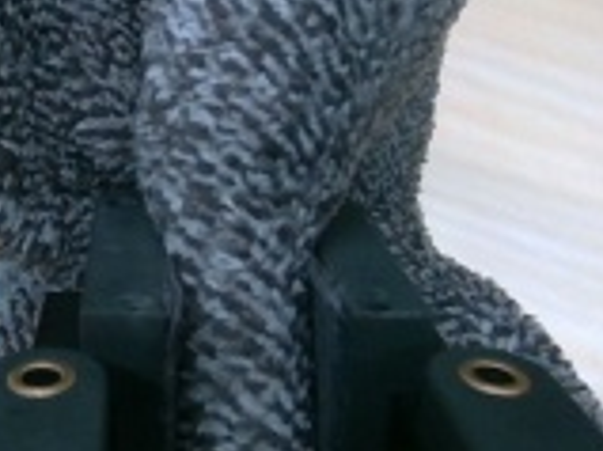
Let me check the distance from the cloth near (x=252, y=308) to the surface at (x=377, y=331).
13 mm.
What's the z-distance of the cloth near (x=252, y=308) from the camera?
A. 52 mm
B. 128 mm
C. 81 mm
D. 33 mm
C.
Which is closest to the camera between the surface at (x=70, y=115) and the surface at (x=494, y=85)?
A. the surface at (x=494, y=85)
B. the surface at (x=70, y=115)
B.
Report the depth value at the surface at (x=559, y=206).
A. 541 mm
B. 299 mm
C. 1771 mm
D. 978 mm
B.
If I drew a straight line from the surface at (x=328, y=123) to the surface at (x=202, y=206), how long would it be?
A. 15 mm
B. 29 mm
A.
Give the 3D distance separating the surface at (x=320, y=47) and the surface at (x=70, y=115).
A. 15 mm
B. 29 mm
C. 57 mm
B.
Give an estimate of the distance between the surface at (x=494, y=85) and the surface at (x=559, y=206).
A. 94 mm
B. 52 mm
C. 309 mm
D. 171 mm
B.
